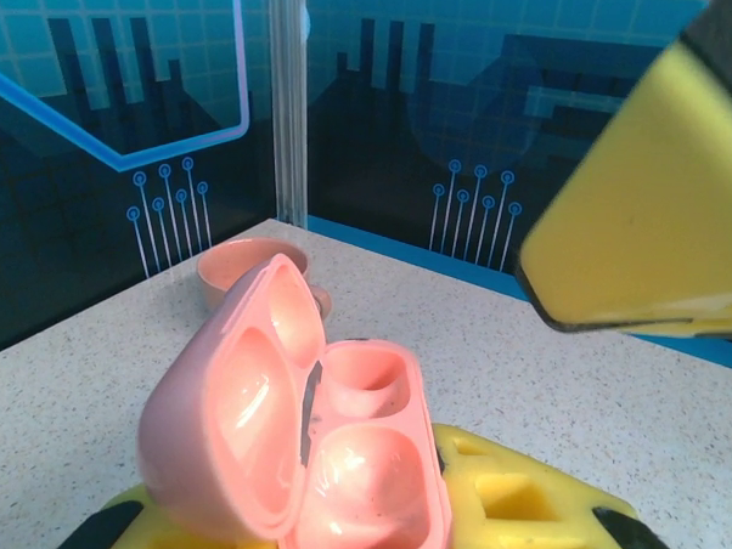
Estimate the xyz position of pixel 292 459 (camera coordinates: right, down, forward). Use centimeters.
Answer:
(-1.0, 2.6, 6.6)

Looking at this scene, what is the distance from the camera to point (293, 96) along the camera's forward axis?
2.330ft

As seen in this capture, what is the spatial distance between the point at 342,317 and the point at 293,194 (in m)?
0.311

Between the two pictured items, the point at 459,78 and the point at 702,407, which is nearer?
the point at 702,407

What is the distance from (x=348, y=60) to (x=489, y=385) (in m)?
0.479

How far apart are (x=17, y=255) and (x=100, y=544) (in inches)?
20.48

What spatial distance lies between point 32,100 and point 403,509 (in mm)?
533

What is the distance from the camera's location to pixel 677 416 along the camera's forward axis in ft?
1.448

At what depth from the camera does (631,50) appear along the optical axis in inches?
19.56

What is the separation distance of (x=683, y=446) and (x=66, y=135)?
65.5cm

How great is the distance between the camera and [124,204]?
1.823 ft

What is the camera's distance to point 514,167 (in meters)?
0.609

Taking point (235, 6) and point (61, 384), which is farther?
point (235, 6)

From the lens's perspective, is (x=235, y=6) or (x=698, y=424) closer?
(x=698, y=424)

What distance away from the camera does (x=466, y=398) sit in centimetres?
44.8

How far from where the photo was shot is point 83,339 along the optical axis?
1.621 ft

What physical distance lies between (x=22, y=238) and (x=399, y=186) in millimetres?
472

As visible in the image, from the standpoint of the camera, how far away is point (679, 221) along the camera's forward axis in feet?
0.202

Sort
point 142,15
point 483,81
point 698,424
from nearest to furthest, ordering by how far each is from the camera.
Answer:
point 698,424 → point 142,15 → point 483,81

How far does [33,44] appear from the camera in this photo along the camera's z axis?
42.9 cm

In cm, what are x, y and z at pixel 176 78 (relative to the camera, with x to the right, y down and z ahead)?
(-22.9, -23.7, 56.7)

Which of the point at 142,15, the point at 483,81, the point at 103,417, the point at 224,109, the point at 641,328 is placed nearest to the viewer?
the point at 641,328

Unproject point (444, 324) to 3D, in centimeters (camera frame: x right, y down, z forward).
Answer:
(9.0, 5.8, 54.8)
